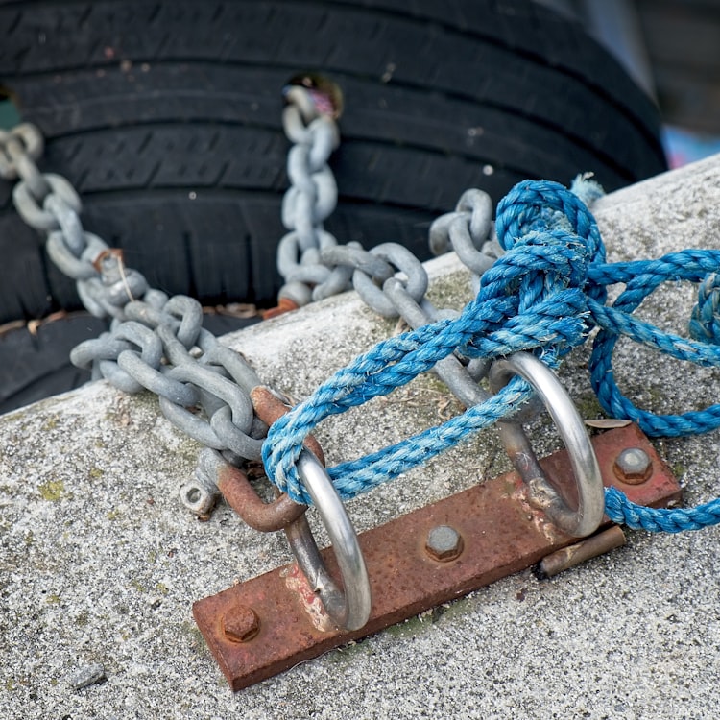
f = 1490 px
- How far does the galvanized chain near 140,325 lie from the point of view of this shot?
- The camera is 81.8 cm from the galvanized chain near 140,325.
- How far does the steel d-ring near 576,441 lie from the point of view of this shot?
- The camera is 67.8 cm from the steel d-ring near 576,441.
- How far does the rusty metal plate lie from the point of view of this shot?
- The camera is 73.9 cm from the rusty metal plate.
- How far does the rope loop lie from the point of view of this shot?
- The camera is 70.3 cm from the rope loop.
- How far does the point at 530,565 lie from the point of view of this shot?
- The camera is 74.8 cm from the point at 530,565.
